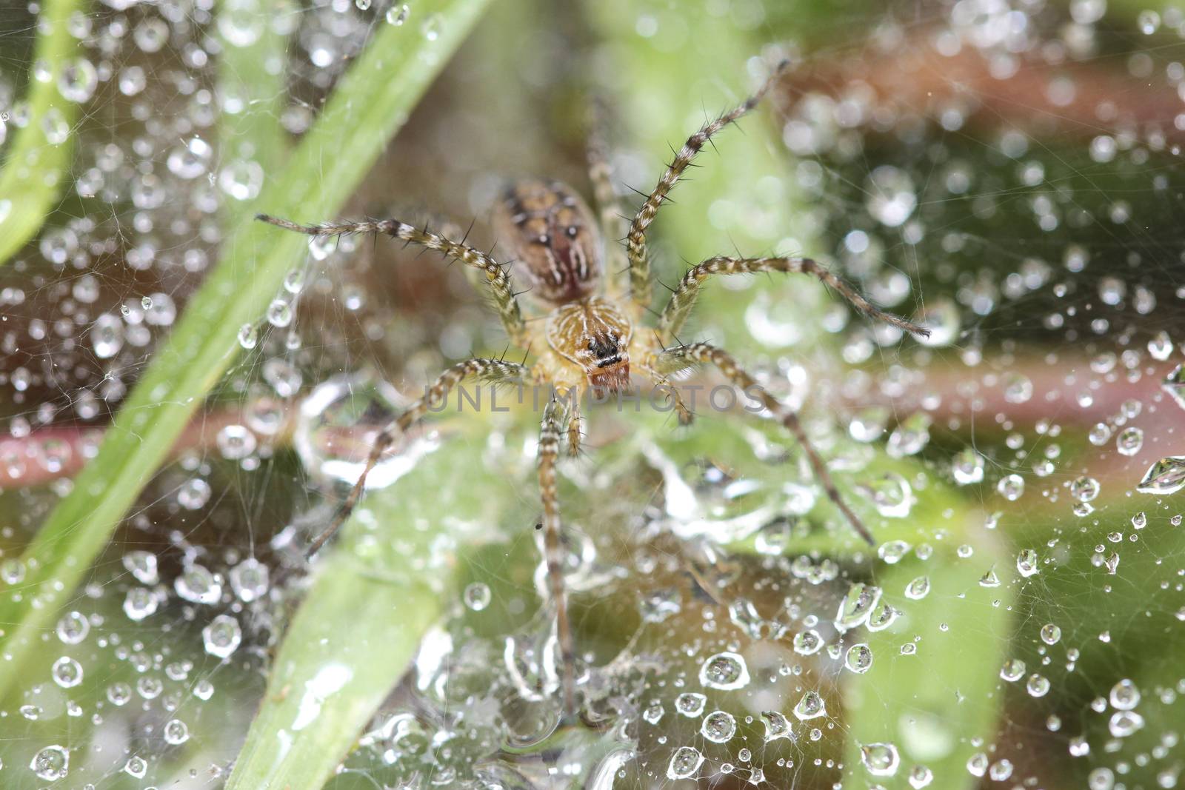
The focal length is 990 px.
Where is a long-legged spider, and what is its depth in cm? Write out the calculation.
Pixel: (594, 323)
Opposite edges: (309, 551), (783, 67)
Size in pixels = √((783 - 309)² + (551 - 67)²) = 677 px
True size ≈ 2.1 cm
Depth = focal length × true size / size in pixels = 990 × 2.1 / 677 = 3.1 cm
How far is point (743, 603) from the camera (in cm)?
2.6
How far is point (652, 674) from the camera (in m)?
0.025
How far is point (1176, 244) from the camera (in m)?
0.029
